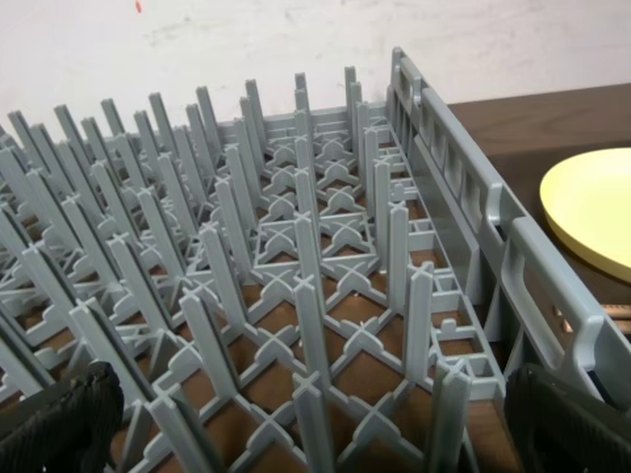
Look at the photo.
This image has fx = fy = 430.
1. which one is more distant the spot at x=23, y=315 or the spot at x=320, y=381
spot at x=23, y=315
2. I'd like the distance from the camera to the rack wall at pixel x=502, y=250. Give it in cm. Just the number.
22.6
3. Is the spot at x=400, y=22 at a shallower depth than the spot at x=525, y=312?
no
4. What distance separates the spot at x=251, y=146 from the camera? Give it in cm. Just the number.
45.1
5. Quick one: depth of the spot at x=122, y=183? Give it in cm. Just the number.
46.0
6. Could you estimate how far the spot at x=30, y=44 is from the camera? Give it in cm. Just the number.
52.2
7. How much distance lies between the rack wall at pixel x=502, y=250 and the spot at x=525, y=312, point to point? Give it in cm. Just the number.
3.6
